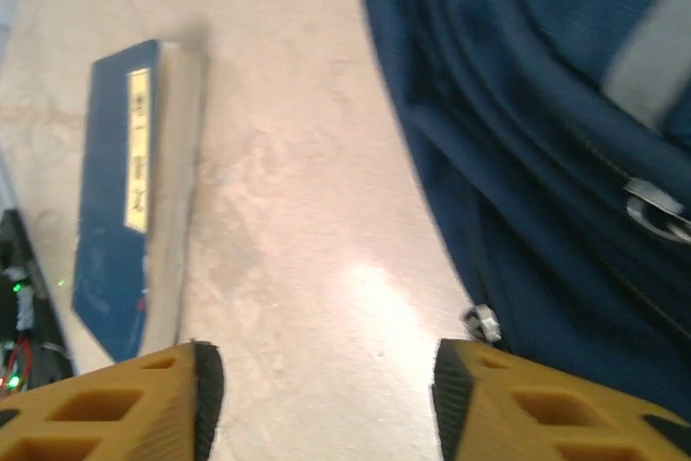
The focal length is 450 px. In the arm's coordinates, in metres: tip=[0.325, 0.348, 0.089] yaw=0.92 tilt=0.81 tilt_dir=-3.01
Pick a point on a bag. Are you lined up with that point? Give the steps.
Bag: pixel (555, 157)
Where the gripper would land if lowered straight down: (461, 311)
Error right in the image ≈ 0.039 m
Error up in the image ≈ 0.044 m
Image right, in the arm's axes = (cos(yaw), sin(yaw)) = (cos(0.92), sin(0.92)) = (0.606, 0.796)
Image up, in the arm's axes = (-sin(yaw), cos(yaw)) = (-0.796, 0.606)
Move = error right × image right + error up × image up = 0.039 × (0.606, 0.796) + 0.044 × (-0.796, 0.606) = (-0.011, 0.058) m
Goal = tip + move = (0.325, 0.348) + (-0.011, 0.058) = (0.314, 0.406) m
Length of the move = √((-0.011)² + 0.058²) = 0.059 m
Lined up (within 0.02 m)? 0.059 ≥ 0.02, so no
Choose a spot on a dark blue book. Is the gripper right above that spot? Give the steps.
Dark blue book: pixel (135, 191)
Where the gripper would land if lowered straight down: (461, 311)
Error right in the image ≈ -0.189 m
Error up in the image ≈ 0.051 m
Image right, in the arm's axes = (cos(yaw), sin(yaw)) = (cos(0.92), sin(0.92)) = (0.606, 0.796)
Image up, in the arm's axes = (-sin(yaw), cos(yaw)) = (-0.796, 0.606)
Move = error right × image right + error up × image up = -0.189 × (0.606, 0.796) + 0.051 × (-0.796, 0.606) = (-0.155, -0.120) m
Goal = tip + move = (0.325, 0.348) + (-0.155, -0.120) = (0.170, 0.228) m
Length of the move = √((-0.155)² + (-0.120)²) = 0.196 m
Lined up (within 0.02 m)? 0.196 ≥ 0.02, so no
